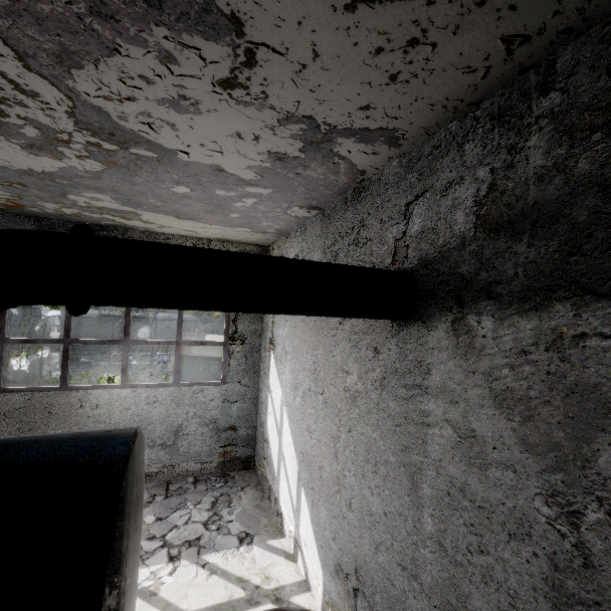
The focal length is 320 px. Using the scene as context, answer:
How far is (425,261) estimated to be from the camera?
3.47m

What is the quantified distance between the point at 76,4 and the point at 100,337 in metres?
26.8

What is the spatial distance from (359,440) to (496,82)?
426 centimetres

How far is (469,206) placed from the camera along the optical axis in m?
2.96

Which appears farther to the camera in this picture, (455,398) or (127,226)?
(127,226)

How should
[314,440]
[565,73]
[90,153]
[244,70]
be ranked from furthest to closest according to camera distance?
[314,440], [90,153], [244,70], [565,73]

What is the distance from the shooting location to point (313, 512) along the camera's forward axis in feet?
19.0

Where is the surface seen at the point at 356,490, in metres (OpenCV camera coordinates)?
(0.71, 2.59, 4.51)

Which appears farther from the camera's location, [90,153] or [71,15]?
[90,153]

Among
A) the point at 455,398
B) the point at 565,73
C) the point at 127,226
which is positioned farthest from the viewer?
the point at 127,226

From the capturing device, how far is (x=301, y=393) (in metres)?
6.63

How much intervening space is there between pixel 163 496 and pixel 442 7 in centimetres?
1026

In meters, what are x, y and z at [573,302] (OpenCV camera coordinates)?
(1.80, -0.02, 2.13)

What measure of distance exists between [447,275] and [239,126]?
8.95ft

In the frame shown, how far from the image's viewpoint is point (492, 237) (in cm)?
272

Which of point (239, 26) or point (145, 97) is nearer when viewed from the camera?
point (239, 26)

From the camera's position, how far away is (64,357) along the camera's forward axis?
822cm

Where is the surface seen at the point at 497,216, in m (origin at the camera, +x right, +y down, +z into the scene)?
(1.63, -0.75, 2.69)

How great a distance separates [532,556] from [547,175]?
276 centimetres

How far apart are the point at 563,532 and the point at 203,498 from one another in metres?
8.11

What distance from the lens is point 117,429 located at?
10.2ft

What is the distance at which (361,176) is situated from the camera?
15.1 ft

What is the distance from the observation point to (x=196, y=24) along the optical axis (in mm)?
2272
